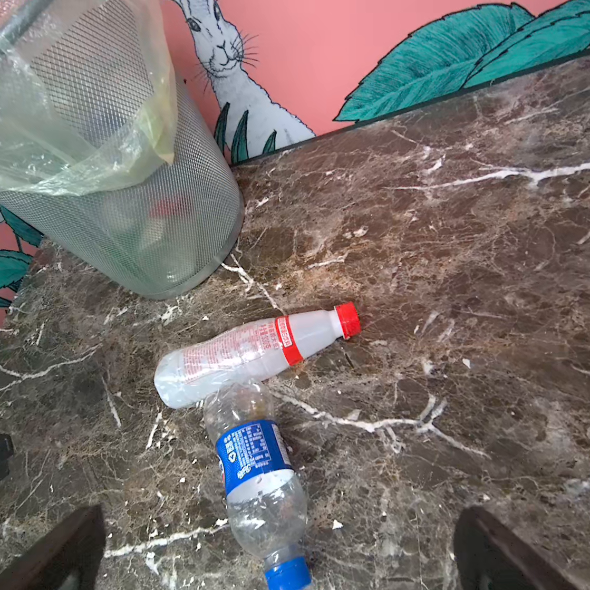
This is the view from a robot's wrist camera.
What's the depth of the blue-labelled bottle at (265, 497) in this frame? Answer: 10.2 in
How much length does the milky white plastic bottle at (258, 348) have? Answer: 8.0 in
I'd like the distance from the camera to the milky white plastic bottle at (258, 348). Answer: 12.9 in
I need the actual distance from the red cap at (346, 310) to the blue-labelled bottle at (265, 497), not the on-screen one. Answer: 6.5 in
